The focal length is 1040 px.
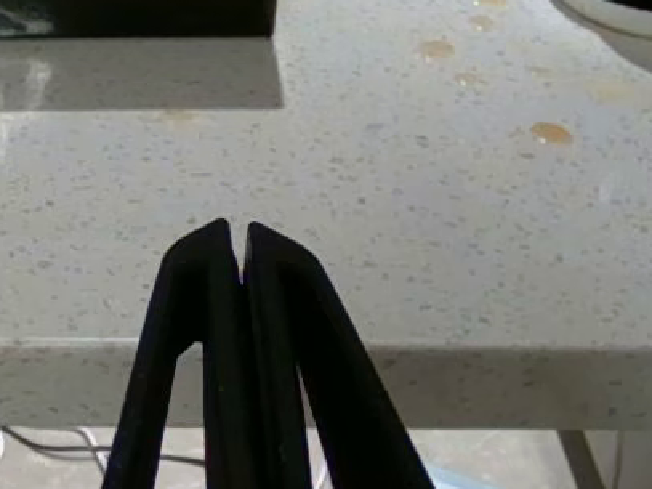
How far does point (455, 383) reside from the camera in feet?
1.15

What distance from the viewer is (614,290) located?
14.76 inches

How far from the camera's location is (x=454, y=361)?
34.6 centimetres

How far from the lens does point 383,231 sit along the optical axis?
38.7cm

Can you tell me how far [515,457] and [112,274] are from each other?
3.819 ft

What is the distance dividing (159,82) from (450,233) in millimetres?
148

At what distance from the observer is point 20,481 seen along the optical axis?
1.28 m

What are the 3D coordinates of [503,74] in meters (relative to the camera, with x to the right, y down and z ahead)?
(0.075, -0.074, 0.483)

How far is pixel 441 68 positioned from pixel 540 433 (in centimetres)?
107.4

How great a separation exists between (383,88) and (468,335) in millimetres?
152

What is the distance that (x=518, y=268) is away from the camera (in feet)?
1.24

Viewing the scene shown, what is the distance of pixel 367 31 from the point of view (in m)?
0.51

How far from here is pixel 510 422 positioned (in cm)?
36.7

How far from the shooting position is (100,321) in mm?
332

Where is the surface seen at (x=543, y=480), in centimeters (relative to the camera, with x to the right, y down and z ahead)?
(27.9, 30.9, 141.6)

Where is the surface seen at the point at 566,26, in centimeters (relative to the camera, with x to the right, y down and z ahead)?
(10.9, -10.1, 52.4)

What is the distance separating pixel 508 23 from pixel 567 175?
124 mm

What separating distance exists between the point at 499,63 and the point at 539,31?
4.1cm
